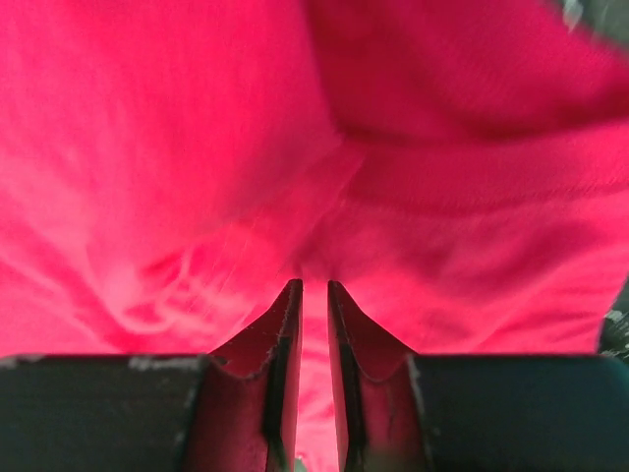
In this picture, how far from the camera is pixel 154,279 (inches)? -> Around 6.3 inches
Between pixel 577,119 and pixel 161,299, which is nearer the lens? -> Pixel 577,119
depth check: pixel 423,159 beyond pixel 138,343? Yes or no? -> No
